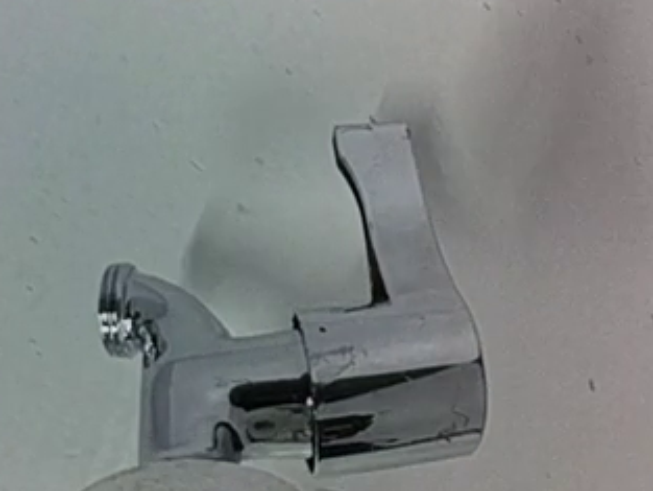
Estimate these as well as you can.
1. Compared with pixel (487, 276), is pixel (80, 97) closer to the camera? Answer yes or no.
no
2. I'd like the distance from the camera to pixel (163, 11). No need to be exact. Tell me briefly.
Pixel (163, 11) lies at roughly 0.20m from the camera.
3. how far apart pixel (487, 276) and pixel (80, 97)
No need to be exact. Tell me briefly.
The segment joining pixel (487, 276) and pixel (80, 97) has a length of 0.12m.
